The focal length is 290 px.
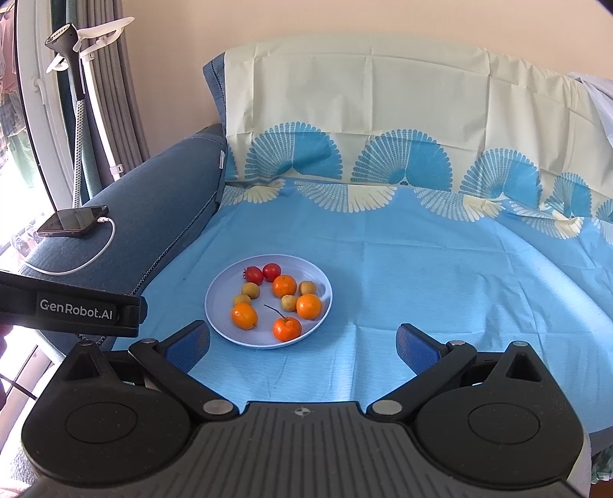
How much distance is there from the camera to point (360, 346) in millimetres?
374

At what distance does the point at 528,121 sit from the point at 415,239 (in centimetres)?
49.8

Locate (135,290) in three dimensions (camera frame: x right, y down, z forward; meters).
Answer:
(-0.289, 0.057, 0.431)

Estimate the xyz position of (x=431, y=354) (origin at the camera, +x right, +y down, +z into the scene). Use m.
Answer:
(0.048, 0.036, 0.095)

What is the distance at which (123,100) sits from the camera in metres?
0.811

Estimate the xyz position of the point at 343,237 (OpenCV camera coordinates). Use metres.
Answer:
(0.080, -0.039, 0.578)

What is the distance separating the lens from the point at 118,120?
0.813m

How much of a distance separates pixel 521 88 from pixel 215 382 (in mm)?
944

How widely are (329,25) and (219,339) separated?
0.827 meters

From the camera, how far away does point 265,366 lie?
359 millimetres

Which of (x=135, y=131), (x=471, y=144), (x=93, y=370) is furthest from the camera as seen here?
(x=135, y=131)

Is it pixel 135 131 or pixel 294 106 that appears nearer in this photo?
pixel 294 106

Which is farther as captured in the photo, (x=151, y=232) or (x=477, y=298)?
(x=151, y=232)

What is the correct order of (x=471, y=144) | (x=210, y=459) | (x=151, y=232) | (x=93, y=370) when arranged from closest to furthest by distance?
1. (x=210, y=459)
2. (x=93, y=370)
3. (x=151, y=232)
4. (x=471, y=144)

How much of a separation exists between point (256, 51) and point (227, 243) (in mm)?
524

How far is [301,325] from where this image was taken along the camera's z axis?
40.2 centimetres

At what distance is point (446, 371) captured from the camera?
7.1cm

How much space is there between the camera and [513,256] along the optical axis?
0.489 m

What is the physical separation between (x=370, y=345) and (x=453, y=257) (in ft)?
0.882

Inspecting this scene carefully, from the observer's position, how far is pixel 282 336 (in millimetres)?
374

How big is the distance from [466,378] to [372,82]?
715mm

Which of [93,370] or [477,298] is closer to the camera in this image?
[93,370]

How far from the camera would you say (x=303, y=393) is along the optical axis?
1.076ft
